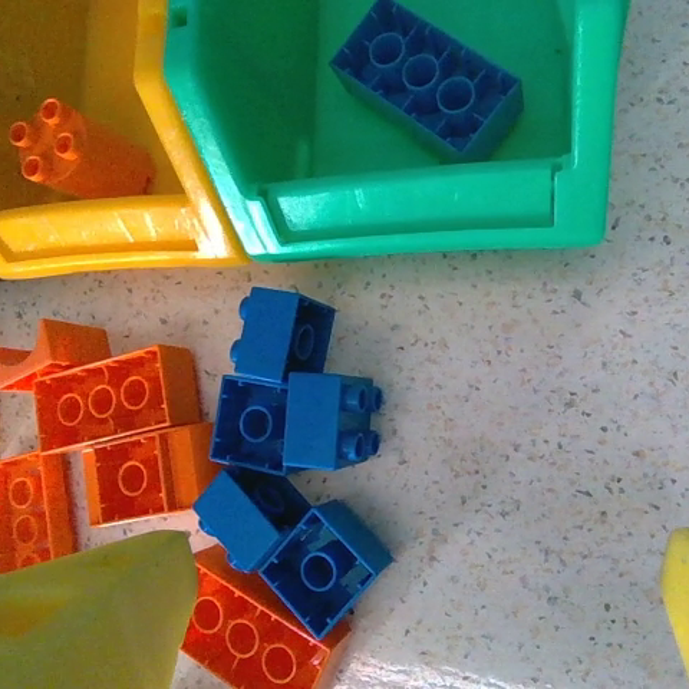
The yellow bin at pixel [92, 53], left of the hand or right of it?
Left
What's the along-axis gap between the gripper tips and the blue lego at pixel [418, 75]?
15.3 centimetres
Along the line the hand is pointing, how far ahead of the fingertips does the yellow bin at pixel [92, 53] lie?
22.6 centimetres
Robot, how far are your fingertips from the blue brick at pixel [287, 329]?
11.7 centimetres
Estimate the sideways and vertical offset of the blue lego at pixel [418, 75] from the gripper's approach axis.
Left 0.2 centimetres, up 7.2 centimetres
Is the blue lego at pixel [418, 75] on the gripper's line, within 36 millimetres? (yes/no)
No
